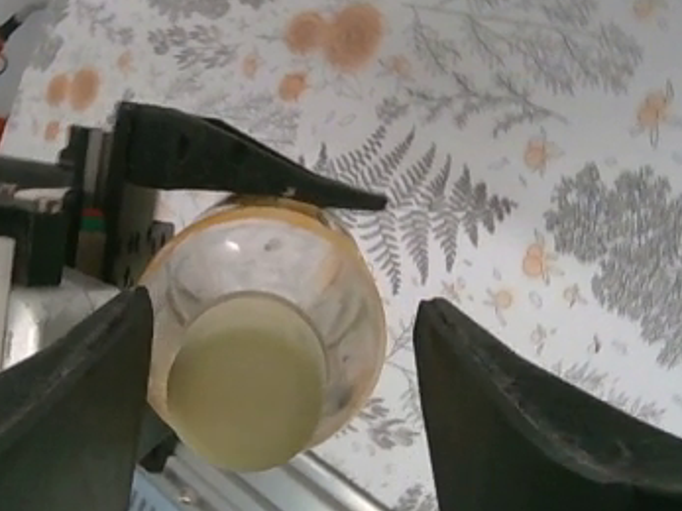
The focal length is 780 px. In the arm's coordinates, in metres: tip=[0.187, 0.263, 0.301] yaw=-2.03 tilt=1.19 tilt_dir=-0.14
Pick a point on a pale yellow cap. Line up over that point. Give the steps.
Pale yellow cap: pixel (244, 382)
Where the gripper would land: (281, 308)
Gap right in the picture ≈ -0.001 m
Gap up in the picture ≈ -0.014 m
Picture right, in the arm's axes = (cos(yaw), sin(yaw)) = (cos(-2.03), sin(-2.03)) = (-0.443, -0.896)
Picture up, in the arm's axes = (-sin(yaw), cos(yaw)) = (0.896, -0.443)
Move = gap right * picture right + gap up * picture up = -0.001 * (-0.443, -0.896) + (-0.014) * (0.896, -0.443) = (-0.012, 0.007) m
Goal = tip + move = (0.187, 0.263) + (-0.012, 0.007) = (0.175, 0.270) m
Length of the move = sqrt((-0.012)^2 + 0.007^2) = 0.014 m
Lined up before moving (within 0.02 m)? 0.014 < 0.02, so yes
